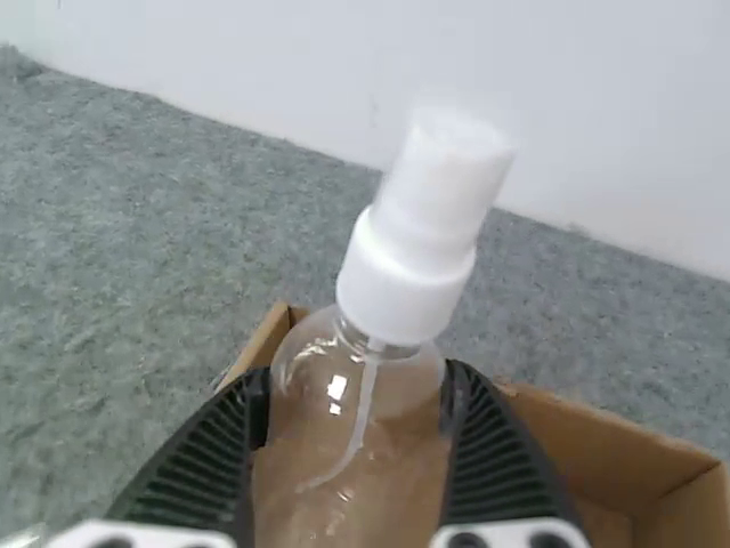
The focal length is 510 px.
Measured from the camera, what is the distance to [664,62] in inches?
9.23

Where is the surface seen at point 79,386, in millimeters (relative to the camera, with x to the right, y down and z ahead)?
(-121, 45, 211)

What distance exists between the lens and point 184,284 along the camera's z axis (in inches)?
9.79

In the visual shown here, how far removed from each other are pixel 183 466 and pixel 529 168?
24.6 centimetres

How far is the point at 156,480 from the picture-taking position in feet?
0.309

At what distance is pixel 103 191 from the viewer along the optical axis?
0.939 ft

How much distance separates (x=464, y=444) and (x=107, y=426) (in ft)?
0.515

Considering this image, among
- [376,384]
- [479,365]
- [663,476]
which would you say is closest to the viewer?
[376,384]

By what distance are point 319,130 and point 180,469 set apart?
10.18 inches

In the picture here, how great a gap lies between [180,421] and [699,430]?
216 millimetres

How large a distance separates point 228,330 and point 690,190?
0.793 ft

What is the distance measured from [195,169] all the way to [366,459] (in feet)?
0.779

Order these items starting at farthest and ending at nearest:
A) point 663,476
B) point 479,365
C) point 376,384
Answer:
point 479,365 → point 663,476 → point 376,384

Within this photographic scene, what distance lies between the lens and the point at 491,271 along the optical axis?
27.2 centimetres

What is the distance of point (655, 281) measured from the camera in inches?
10.91

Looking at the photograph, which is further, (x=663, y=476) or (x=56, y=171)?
(x=56, y=171)

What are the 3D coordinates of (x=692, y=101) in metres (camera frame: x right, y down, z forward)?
(0.148, -0.081, 0.241)

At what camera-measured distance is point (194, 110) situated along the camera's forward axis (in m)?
0.347

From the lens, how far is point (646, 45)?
0.763 feet

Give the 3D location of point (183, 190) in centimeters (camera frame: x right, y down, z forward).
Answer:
(-10.9, -4.8, 29.3)

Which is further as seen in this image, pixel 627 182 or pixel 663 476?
pixel 627 182

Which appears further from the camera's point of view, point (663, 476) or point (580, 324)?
point (580, 324)

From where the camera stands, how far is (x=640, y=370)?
0.238 m
